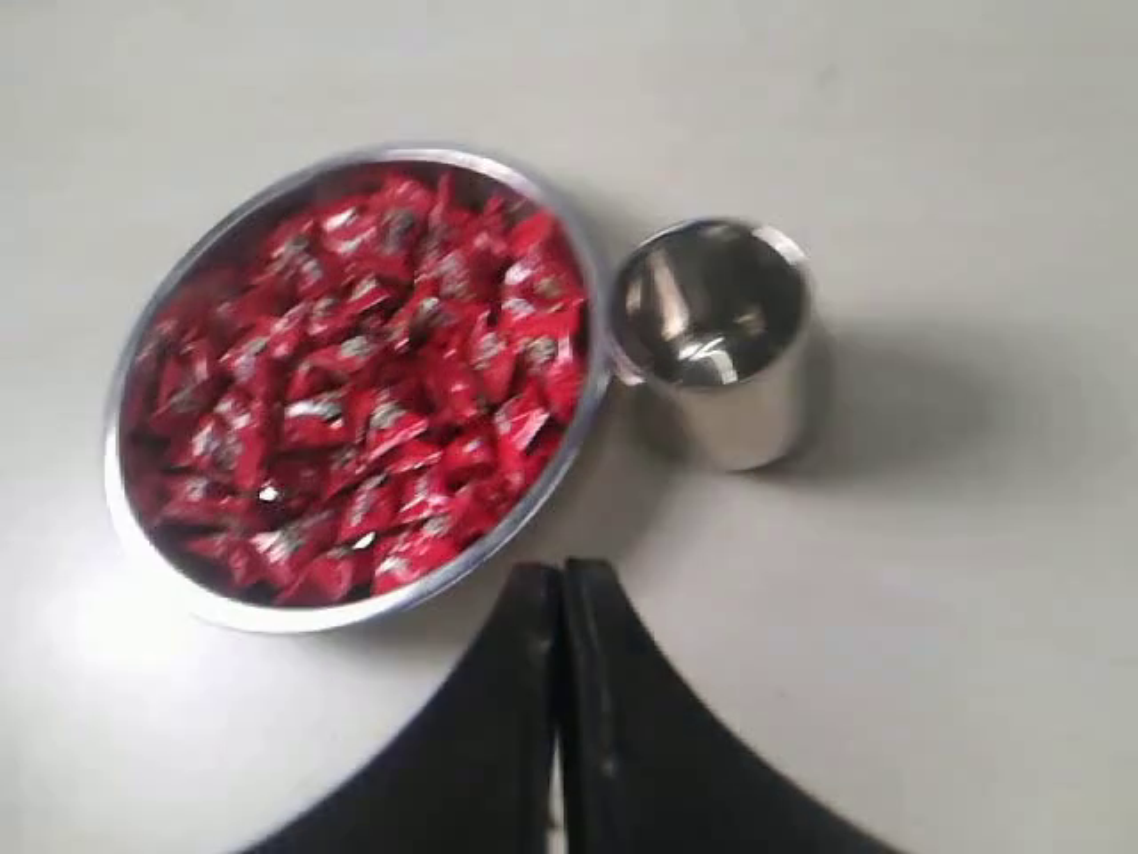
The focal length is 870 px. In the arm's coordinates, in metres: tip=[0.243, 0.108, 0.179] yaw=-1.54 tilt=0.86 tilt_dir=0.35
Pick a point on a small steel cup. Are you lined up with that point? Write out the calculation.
Small steel cup: at (713, 328)
Going straight down, the gripper lands at: (750, 733)
Gap right in the picture ~ 0.001 m
Gap up in the picture ~ 0.137 m
Picture right, in the arm's axes = (cos(yaw), sin(yaw)) = (cos(-1.54), sin(-1.54)) = (0.031, -1.000)
Picture up, in the arm's axes = (-sin(yaw), cos(yaw)) = (1.000, 0.031)
Move = gap right * picture right + gap up * picture up = 0.001 * (0.031, -1.000) + 0.137 * (1.000, 0.031) = (0.137, 0.003) m
New position = tip + move = (0.243, 0.108) + (0.137, 0.003) = (0.380, 0.111) m
Length of the move = sqrt(0.137**2 + 0.003**2) = 0.137 m
Lined up (within 0.02 m)? 0.137 >= 0.02, so no
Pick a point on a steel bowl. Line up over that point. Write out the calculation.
Steel bowl: at (484, 173)
Going straight down, the gripper lands at: (750, 733)
Gap right in the picture ~ -0.098 m
Gap up in the picture ~ 0.234 m
Picture right, in the arm's axes = (cos(yaw), sin(yaw)) = (cos(-1.54), sin(-1.54)) = (0.031, -1.000)
Picture up, in the arm's axes = (-sin(yaw), cos(yaw)) = (1.000, 0.031)
Move = gap right * picture right + gap up * picture up = -0.098 * (0.031, -1.000) + 0.234 * (1.000, 0.031) = (0.231, 0.105) m
New position = tip + move = (0.243, 0.108) + (0.231, 0.105) = (0.474, 0.213) m
Length of the move = sqrt(0.231**2 + 0.105**2) = 0.254 m
Lined up already (within 0.02 m)? 0.254 >= 0.02, so no
